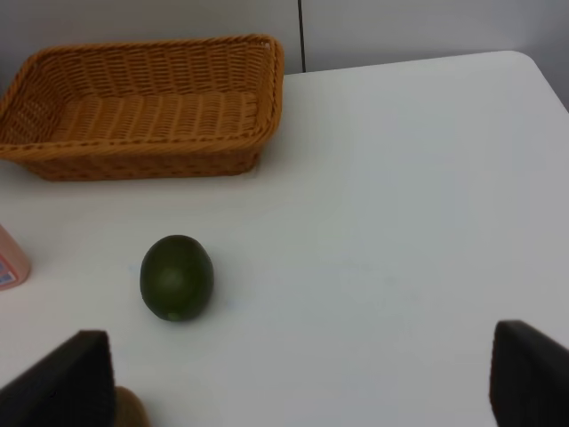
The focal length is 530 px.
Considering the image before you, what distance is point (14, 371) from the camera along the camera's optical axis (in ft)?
1.384

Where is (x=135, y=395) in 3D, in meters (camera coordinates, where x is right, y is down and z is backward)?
(-0.108, 0.131, -0.397)

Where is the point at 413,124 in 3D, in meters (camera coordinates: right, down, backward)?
(0.142, -0.100, -0.581)

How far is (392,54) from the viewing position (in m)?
0.677

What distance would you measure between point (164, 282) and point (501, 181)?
0.324m

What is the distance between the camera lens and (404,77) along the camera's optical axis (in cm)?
64.2

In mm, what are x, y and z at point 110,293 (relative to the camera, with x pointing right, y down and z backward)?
(-148, 65, -465)

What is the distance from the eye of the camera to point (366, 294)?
0.438 metres

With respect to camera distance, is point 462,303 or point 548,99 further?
point 548,99

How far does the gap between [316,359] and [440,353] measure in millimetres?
92

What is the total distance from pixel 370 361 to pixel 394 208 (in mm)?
158

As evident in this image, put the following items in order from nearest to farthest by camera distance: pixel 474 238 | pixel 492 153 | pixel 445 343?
pixel 445 343 < pixel 474 238 < pixel 492 153

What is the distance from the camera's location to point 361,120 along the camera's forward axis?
0.595 m

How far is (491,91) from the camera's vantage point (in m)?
0.606

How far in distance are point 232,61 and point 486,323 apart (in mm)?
397

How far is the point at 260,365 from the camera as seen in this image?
1.328 feet

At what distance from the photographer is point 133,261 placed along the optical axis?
19.15 inches

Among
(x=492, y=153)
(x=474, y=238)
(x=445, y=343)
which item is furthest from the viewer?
(x=492, y=153)

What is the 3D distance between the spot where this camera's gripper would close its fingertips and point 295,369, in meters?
0.291

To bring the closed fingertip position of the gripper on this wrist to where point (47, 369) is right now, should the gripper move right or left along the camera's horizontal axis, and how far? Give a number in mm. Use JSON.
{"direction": "left", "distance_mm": 47}

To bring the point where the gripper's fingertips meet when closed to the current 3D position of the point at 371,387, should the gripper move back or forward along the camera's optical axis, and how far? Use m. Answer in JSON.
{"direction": "forward", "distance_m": 0.264}

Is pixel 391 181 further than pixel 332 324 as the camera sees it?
Yes

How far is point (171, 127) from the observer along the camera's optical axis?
615 mm

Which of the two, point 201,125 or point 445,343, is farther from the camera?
point 201,125

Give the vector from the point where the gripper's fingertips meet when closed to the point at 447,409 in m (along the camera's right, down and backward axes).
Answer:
(0.108, 0.100, -0.249)

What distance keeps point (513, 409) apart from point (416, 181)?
0.426 meters

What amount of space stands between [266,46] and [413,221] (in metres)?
0.268
